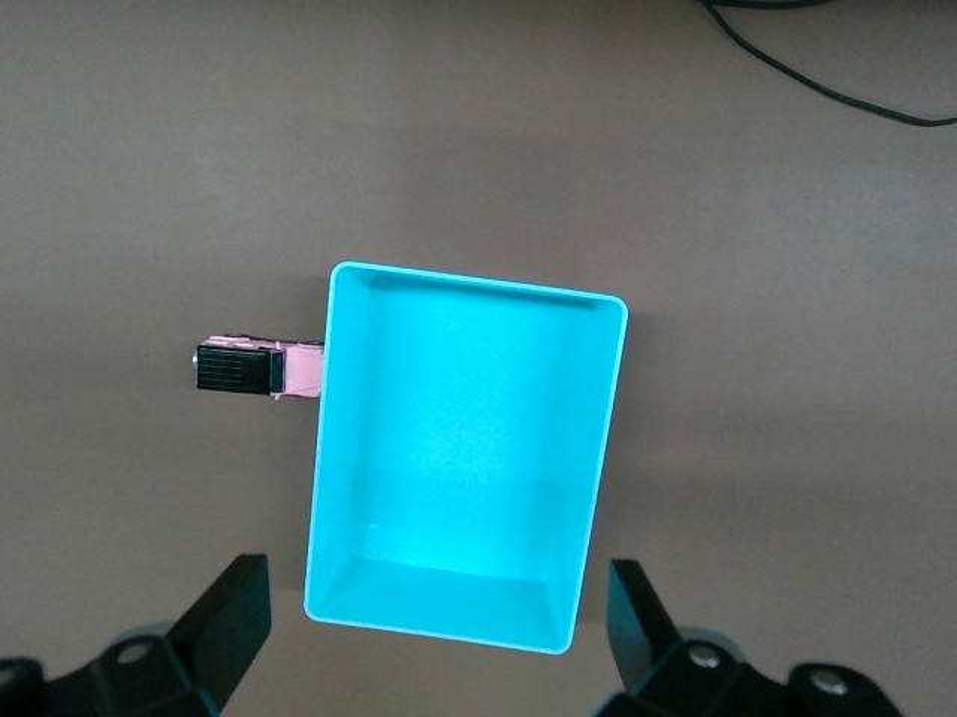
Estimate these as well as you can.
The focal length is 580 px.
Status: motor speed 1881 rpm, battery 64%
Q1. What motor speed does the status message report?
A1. 1881 rpm

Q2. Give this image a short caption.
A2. Toy car beside a blue tray

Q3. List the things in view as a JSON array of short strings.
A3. ["toy vehicle", "plastic bin", "black cable", "gripper fingers"]

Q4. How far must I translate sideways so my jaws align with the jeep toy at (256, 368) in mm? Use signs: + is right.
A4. -195

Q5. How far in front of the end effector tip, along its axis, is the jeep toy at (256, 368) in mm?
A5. 376

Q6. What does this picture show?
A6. A bright blue rectangular tray sits on a plain grey-brown surface with a pink and black toy vehicle beside it, a dark cable in the top right corner, and two black gripper fingers at the bottom.

